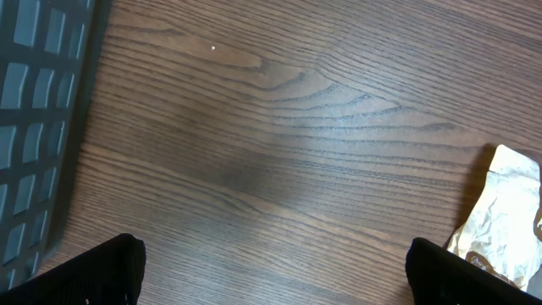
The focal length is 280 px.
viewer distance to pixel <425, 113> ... 25 cm.
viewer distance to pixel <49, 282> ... 6 cm.
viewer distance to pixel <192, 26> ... 24 cm.
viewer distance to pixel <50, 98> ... 18 cm.
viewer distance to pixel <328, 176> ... 26 cm.
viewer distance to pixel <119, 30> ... 24 cm.
